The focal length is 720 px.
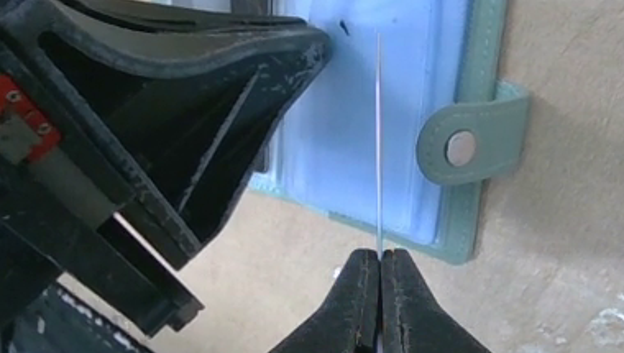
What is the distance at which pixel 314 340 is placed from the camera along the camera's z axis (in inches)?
3.75

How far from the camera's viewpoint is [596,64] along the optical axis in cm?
18.9

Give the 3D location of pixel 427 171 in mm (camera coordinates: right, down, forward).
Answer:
(30, -1, 179)

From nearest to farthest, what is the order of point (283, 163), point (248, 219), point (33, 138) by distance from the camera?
point (33, 138), point (283, 163), point (248, 219)

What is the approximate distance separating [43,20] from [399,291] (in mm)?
78

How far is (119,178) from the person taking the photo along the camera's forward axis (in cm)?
15.5

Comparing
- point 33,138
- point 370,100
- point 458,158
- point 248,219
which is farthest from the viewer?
point 248,219

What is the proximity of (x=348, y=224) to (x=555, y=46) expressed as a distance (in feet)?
0.326

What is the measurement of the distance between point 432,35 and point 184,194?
87 millimetres

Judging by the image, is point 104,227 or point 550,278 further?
point 550,278

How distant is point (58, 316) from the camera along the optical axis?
0.432m

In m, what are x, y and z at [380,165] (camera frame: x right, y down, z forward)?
(0.023, -0.004, 0.236)

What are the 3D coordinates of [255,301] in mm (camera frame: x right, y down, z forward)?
(-23, 54, 310)

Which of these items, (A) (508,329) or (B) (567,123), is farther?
(A) (508,329)

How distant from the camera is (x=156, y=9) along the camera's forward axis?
0.645ft

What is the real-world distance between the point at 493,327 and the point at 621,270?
0.164ft

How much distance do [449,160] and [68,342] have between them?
32.1 cm

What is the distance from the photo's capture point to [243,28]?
207mm

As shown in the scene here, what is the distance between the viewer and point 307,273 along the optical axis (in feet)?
0.936

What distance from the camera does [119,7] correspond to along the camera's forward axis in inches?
7.33

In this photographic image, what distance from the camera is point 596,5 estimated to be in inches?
7.32

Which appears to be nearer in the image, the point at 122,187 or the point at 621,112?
the point at 122,187

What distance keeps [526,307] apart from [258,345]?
0.136 m
